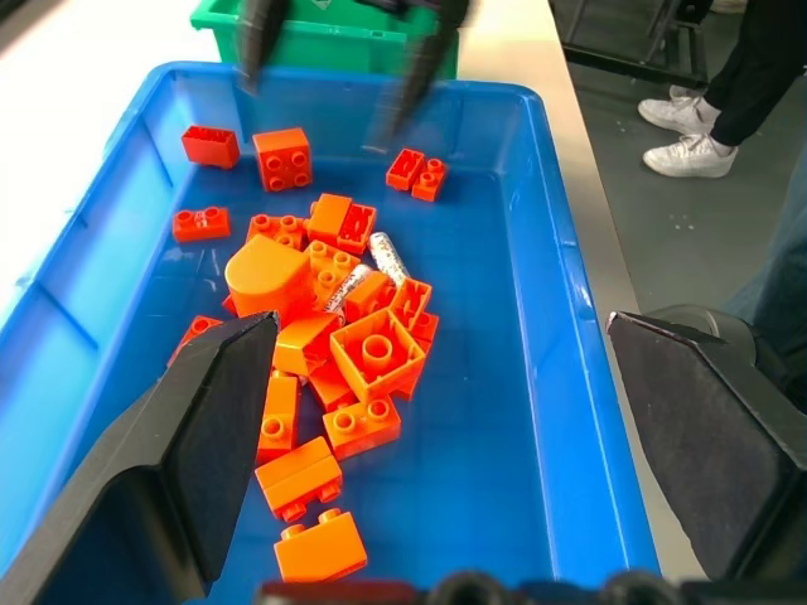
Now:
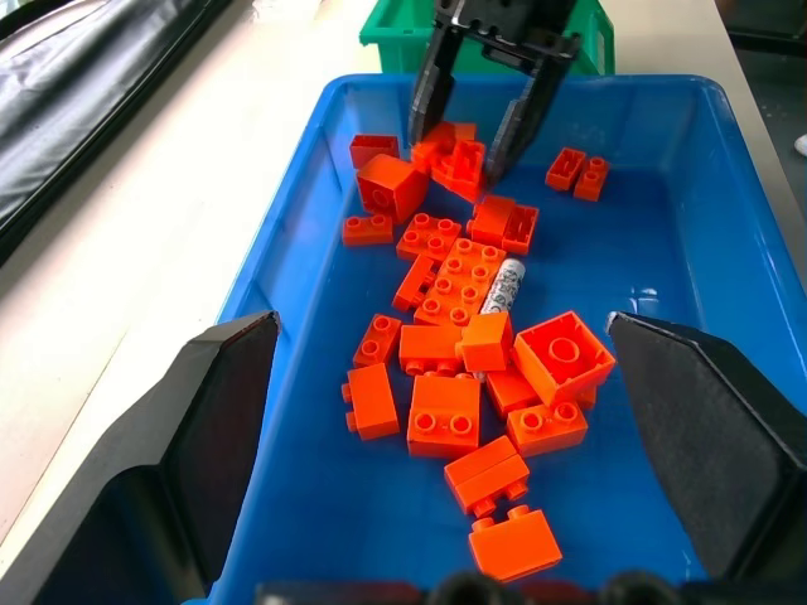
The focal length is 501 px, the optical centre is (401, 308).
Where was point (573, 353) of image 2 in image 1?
[385, 350]
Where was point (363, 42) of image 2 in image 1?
[196, 26]
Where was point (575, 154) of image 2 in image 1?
[414, 155]
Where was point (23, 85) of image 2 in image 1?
out of view
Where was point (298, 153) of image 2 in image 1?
[108, 141]
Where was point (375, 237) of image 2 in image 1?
[208, 232]
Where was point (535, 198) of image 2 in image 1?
[374, 197]
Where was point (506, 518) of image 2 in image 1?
[316, 523]
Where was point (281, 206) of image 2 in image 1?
[82, 199]
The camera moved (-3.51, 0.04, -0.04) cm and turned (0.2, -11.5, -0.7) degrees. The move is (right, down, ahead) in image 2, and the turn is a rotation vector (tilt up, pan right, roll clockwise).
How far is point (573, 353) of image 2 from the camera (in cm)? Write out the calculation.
Same point in image 1: (385, 350)
Lens distortion: small
Corrected for the turn = (385, 350) rotated by (-0.2, 11.5, 0.7) degrees = (486, 353)
Disparity in x = 486 - 573 = -87 px
Pixels from centre = 486 - 401 = 85 px
Depth = (focal length · move right - pixels from centre · move ahead) / disparity = (501 · (-3.51) - 85 · (-0.04)) / (-87) = (-1758.51 - (-3.4)) / (-87) = -1755.11 / (-87) = 20.2 cm
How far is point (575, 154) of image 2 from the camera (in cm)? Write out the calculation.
Same point in image 1: (414, 155)
Lens distortion: small
Corrected for the turn = (414, 155) rotated by (-0.2, 11.5, 0.7) degrees = (518, 154)
Disparity in x = 518 - 575 = -57 px
Pixels from centre = 518 - 401 = 117 px
Depth = (focal length · move right - pixels from centre · move ahead) / disparity = (501 · (-3.51) - 117 · (-0.04)) / (-57) = (-1758.51 - (-4.68)) / (-57) = -1753.83 / (-57) = 30.8 cm
